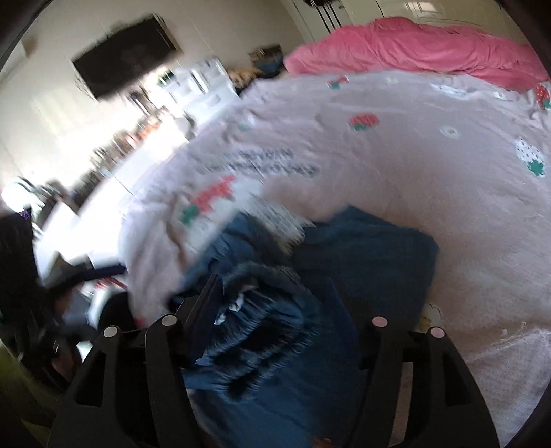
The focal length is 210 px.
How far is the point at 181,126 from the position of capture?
119.3 cm

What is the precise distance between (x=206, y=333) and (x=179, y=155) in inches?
25.53

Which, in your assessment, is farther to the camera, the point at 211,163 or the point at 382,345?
the point at 211,163

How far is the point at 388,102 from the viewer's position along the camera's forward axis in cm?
31.4

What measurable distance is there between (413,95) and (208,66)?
59.55 inches

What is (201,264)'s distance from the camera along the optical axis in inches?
7.83

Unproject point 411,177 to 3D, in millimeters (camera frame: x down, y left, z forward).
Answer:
(-56, -156, 199)

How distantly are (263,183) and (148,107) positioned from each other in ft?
5.031

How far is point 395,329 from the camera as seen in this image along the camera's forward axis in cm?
6.5

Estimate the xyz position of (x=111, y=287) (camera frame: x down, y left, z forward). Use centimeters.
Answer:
(17.7, 47.1, 46.1)

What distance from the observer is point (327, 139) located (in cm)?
30.9

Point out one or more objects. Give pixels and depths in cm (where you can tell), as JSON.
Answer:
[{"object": "gathered elastic waistband", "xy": [262, 331], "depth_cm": 12.6}, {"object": "wall television", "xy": [127, 55]}]

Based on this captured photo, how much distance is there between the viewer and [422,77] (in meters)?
0.319

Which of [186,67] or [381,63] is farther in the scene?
[186,67]

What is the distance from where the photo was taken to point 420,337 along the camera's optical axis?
63 millimetres

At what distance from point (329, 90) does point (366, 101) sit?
140mm

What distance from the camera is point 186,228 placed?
0.323 meters

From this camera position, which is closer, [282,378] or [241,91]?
[282,378]
